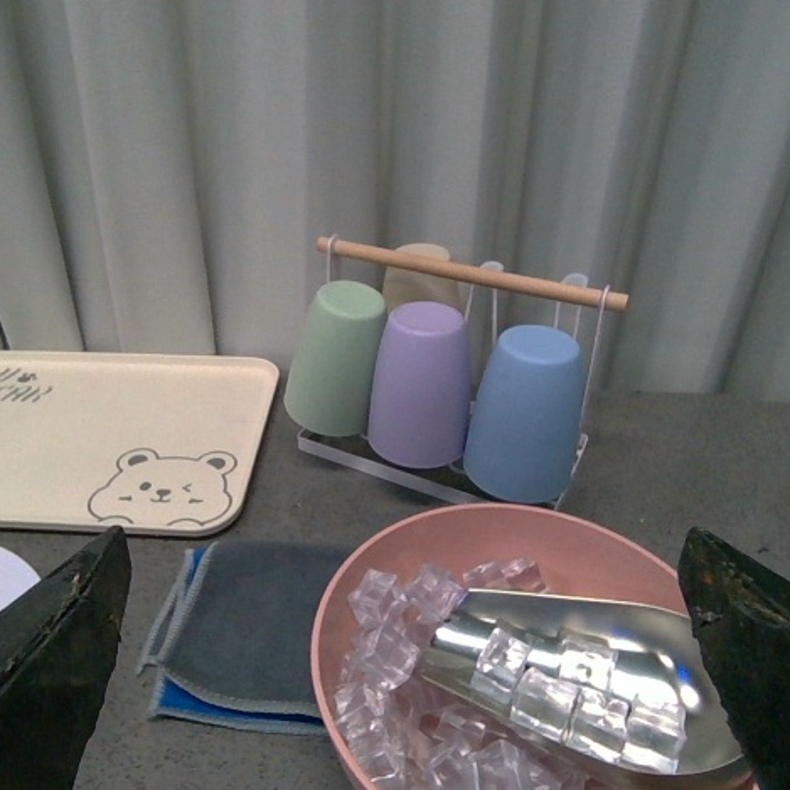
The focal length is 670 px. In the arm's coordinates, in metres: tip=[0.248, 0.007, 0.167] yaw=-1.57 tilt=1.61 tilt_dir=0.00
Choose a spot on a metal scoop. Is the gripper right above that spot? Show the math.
Metal scoop: pixel (605, 656)
Going straight down, the gripper lands: below the image
Error right in the image ≈ 0.111 m
Error up in the image ≈ 0.140 m
Image right, in the arm's axes = (cos(yaw), sin(yaw)) = (cos(-1.57), sin(-1.57)) = (0.001, -1.000)
Image up, in the arm's axes = (-sin(yaw), cos(yaw)) = (1.000, 0.001)
Move = error right · image right + error up · image up = 0.111 · (0.001, -1.000) + 0.140 · (1.000, 0.001) = (0.140, -0.111) m
Goal = tip + move = (0.248, 0.007) + (0.140, -0.111) = (0.388, -0.104) m
Distance to move = √(0.140² + (-0.111)²) = 0.179 m
Lined up (within 0.02 m)? 0.179 ≥ 0.02, so no
